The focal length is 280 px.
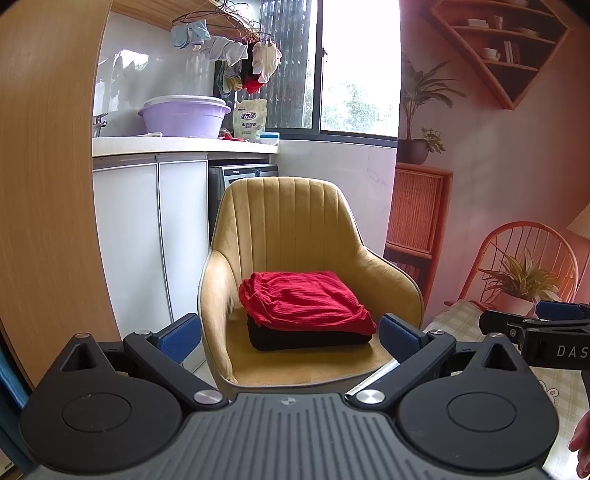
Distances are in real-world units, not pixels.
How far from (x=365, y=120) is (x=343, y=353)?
1.332 m

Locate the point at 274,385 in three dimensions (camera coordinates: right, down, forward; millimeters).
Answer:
(-30, 269, 524)

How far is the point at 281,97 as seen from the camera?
169.9 centimetres

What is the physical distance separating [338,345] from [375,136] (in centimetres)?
114.5

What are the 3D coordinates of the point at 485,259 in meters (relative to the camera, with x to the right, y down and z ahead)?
(0.625, 0.022, 0.738)

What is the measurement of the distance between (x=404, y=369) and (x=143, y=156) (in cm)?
81.5

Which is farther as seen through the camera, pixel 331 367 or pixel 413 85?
pixel 413 85

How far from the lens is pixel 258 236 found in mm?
890

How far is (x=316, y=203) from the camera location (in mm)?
899

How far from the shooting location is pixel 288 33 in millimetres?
1495

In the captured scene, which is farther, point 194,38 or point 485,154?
point 194,38

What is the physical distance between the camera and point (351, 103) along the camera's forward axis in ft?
4.852

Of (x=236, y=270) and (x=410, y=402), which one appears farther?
(x=236, y=270)

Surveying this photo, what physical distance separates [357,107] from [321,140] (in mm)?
303

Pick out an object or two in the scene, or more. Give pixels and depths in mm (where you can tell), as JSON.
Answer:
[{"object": "mustard armchair", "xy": [288, 222], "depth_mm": 901}, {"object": "checked cloth", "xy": [461, 318], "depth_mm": 698}, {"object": "wooden panel", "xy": [44, 166]}, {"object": "folded black garment", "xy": [306, 338], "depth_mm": 642}, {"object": "purple basin", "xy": [183, 116], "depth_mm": 1218}]

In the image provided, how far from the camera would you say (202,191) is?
1063 millimetres

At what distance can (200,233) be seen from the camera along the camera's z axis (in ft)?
3.599

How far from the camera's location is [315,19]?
136.8 cm
